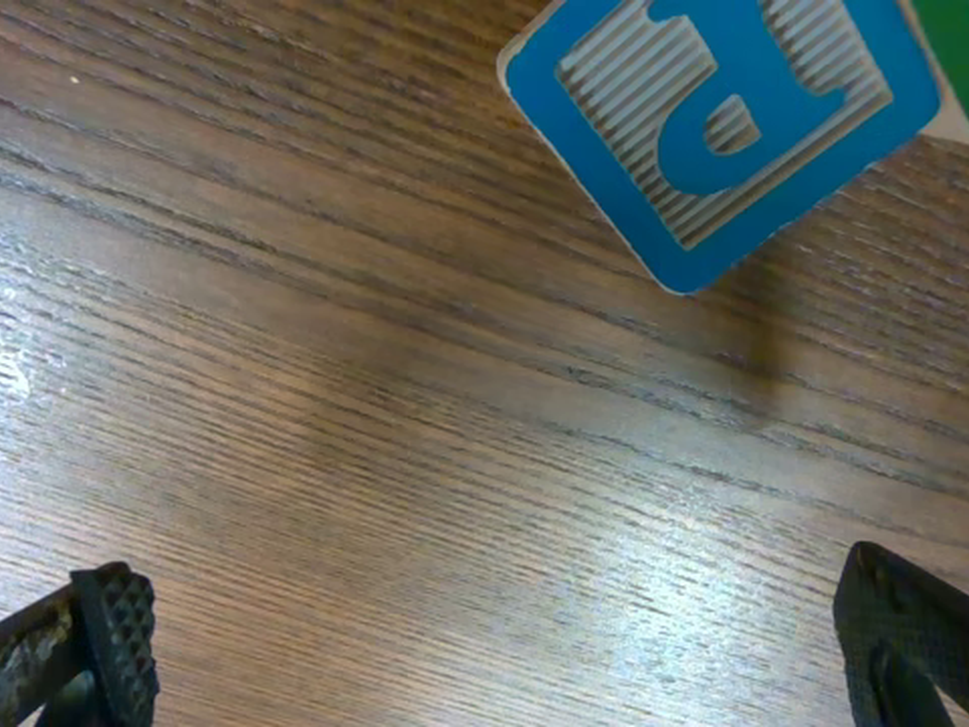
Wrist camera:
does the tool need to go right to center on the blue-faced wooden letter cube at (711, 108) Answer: Yes.
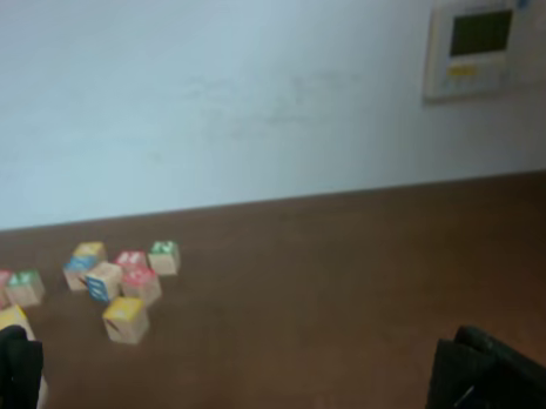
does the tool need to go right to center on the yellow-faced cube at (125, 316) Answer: No.
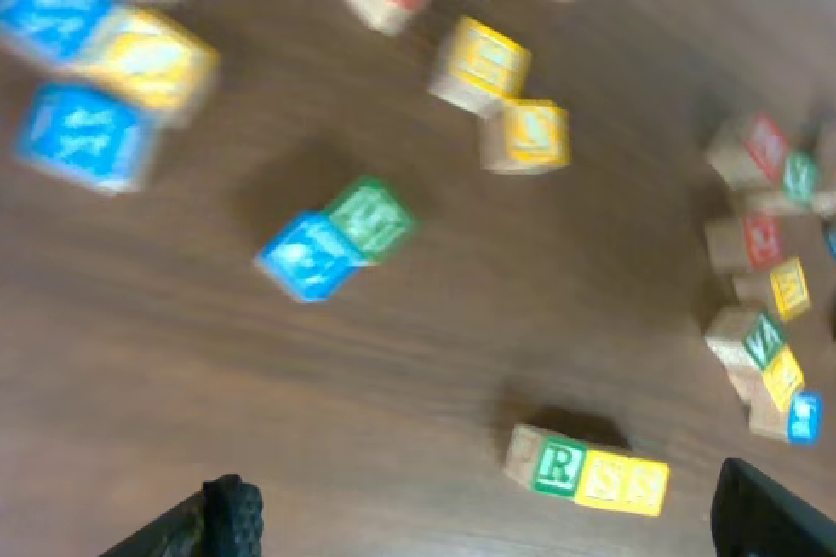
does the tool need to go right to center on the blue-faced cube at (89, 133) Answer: No.
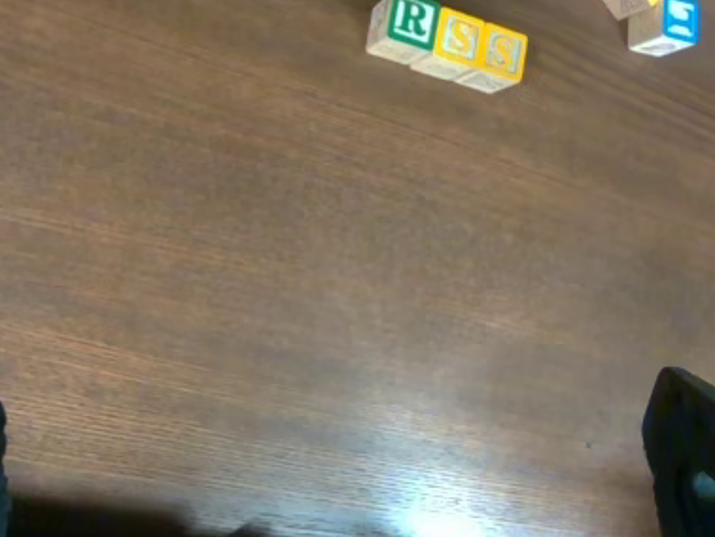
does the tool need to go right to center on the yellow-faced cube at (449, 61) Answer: Yes.
